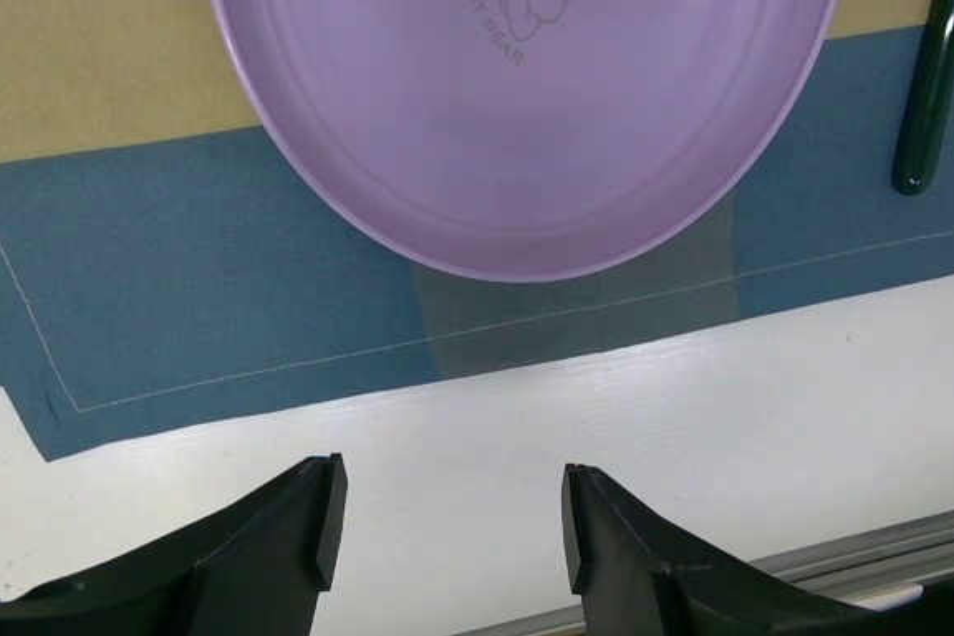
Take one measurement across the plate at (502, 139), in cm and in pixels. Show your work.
Real size ≈ 17.0 cm
Edges: (274, 140), (769, 140)
Size in pixels = 769 − 274 = 495 px
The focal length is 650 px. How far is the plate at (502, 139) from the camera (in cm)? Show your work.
Depth = focal length × real size / size in pixels = 650 × 17.0 / 495 = 22.3 cm
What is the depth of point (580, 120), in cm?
23.9
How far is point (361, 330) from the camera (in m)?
0.261
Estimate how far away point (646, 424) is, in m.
0.316
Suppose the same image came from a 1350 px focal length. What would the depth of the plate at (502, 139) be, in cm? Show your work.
Depth = focal length × real size / size in pixels = 1350 × 17.0 / 495 = 46.4 cm
